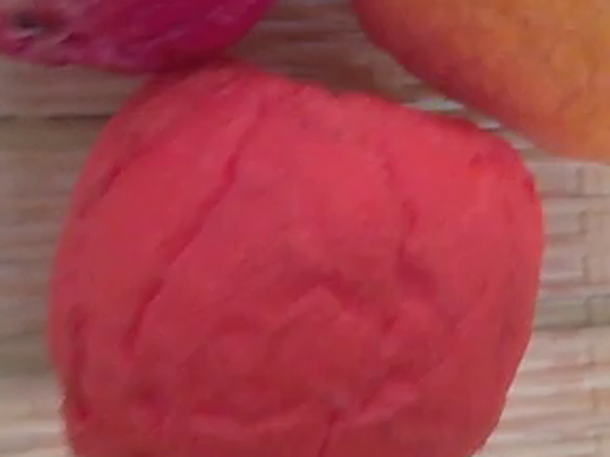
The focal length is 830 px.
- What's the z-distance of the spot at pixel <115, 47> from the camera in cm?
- about 9.0 cm
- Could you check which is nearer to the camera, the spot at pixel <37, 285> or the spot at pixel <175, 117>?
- the spot at pixel <175, 117>
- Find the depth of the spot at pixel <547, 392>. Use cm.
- about 13.9 cm
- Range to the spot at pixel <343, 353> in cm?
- about 7.9 cm
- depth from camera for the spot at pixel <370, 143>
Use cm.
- about 8.0 cm
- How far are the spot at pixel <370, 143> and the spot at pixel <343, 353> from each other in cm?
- about 2.0 cm
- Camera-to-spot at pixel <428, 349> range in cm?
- about 8.0 cm
